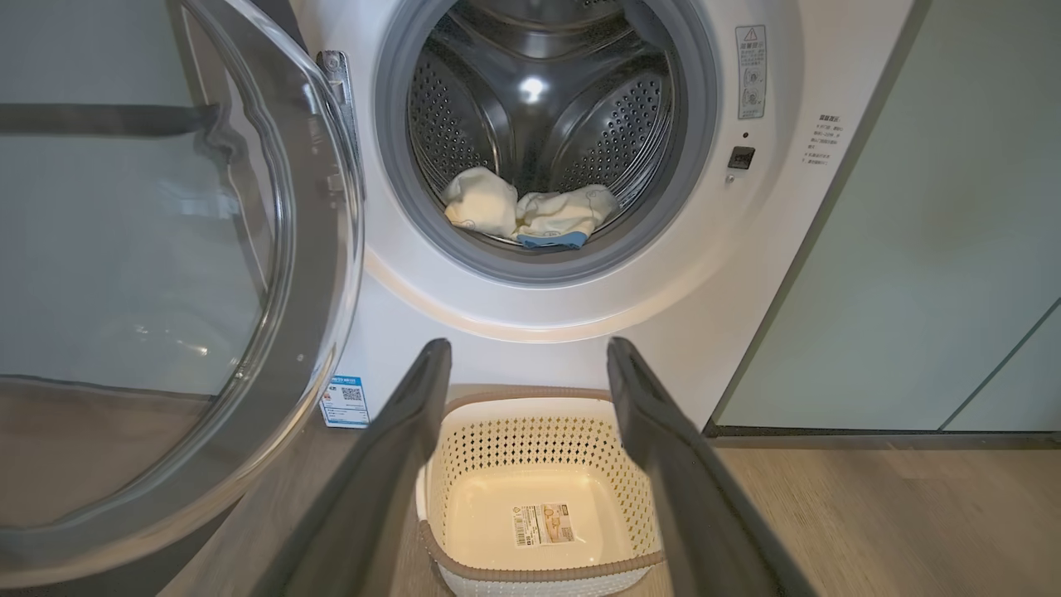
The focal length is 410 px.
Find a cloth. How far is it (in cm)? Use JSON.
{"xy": [477, 196], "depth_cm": 51.9}
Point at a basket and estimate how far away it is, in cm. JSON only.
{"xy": [535, 511], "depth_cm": 58.2}
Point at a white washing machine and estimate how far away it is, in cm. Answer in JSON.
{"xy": [753, 85], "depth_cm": 36.9}
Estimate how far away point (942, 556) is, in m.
0.56
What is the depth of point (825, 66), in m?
0.34
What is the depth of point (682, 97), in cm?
38.7
